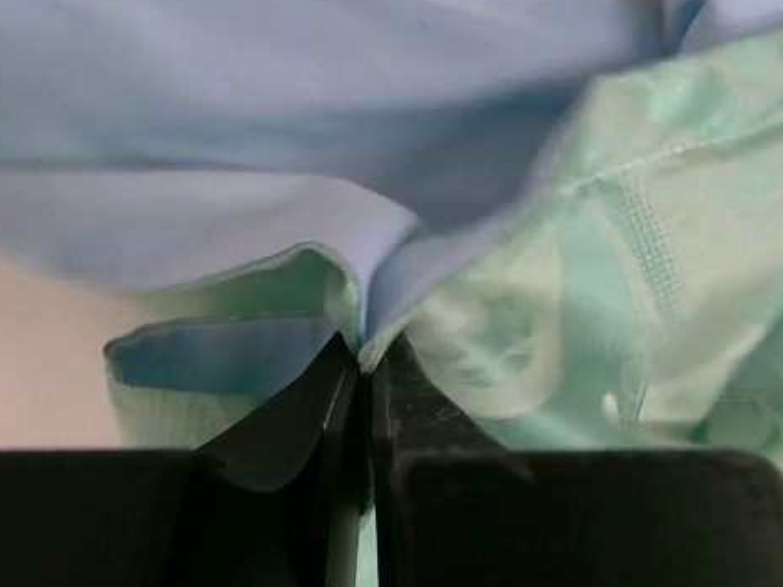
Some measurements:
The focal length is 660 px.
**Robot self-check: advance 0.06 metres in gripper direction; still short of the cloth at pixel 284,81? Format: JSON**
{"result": true}

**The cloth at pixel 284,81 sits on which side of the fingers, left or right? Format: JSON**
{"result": "left"}

